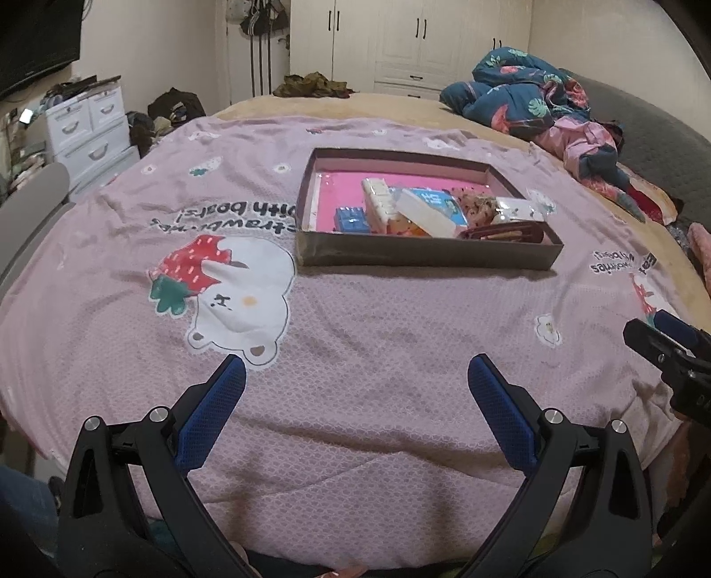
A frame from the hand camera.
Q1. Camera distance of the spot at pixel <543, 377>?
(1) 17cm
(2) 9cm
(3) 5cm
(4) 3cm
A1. 1

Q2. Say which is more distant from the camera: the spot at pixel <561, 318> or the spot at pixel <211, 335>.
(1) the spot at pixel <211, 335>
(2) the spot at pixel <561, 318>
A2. 2

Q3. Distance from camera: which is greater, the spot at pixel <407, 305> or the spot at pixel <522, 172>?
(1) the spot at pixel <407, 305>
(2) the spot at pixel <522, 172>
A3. 2

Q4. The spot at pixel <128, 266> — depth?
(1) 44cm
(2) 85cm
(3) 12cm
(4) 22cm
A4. 4

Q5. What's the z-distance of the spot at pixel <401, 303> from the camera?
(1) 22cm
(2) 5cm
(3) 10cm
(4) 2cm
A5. 1

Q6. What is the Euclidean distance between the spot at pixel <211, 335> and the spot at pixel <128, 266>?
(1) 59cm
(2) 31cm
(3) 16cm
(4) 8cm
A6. 3

